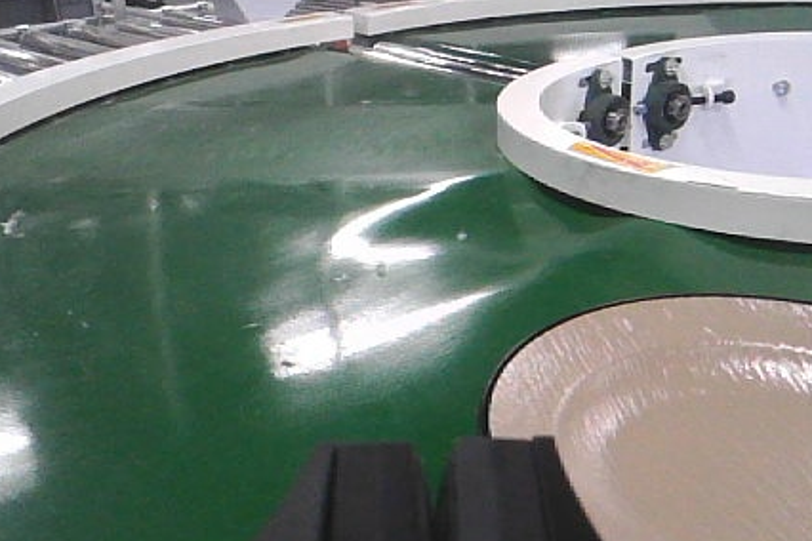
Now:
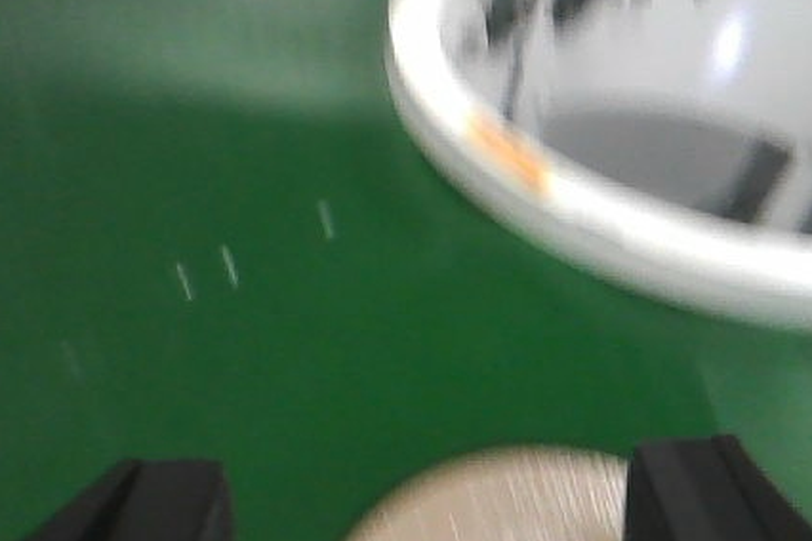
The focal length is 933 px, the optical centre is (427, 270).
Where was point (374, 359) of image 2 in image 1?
[524, 297]
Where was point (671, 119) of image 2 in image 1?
hidden
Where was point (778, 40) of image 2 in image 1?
out of view
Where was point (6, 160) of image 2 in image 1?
[190, 227]
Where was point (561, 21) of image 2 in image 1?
[656, 131]
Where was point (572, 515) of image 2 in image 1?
[734, 329]
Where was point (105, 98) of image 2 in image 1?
[266, 188]
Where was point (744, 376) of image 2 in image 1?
out of view
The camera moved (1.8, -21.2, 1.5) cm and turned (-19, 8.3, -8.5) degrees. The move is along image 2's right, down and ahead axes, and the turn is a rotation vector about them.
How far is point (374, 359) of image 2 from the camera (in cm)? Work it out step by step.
In image 1: (524, 297)
Lens distortion: small
Without the rotation = (524, 297) rotated by (19, -8.3, 8.5) degrees = (408, -15)
Parallax in y = -15 - 359 = -374 px
Pixels from centre = -15 - 270 = -285 px
Depth = (focal length * move down - pixels from centre * move ahead) / parallax = (933 * (-21.2) - (-285) * 1.5) / (-374) = (-19779.6 - (-427.5)) / (-374) = -19352.1 / (-374) = 51.7 cm
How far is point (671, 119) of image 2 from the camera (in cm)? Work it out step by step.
In image 1: hidden, so can't triangulate
Depth by eye ~ 107.0 cm
